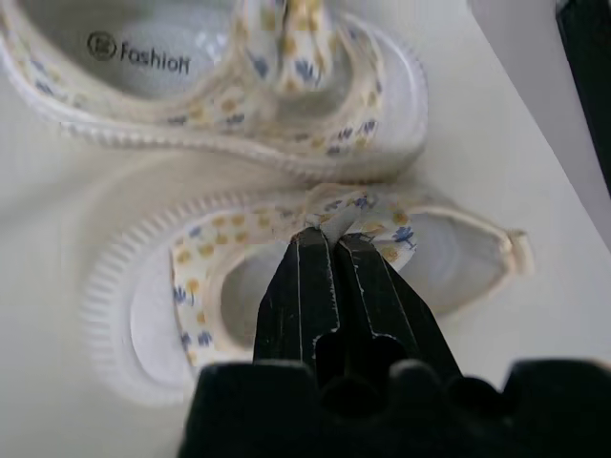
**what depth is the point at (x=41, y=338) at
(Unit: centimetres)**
15.0

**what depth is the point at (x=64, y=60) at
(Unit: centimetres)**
12.7

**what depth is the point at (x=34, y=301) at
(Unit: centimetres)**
14.9

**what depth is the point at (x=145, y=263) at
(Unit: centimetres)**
15.3

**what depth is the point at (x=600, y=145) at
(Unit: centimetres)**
25.0

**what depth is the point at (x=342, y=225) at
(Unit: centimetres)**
10.9

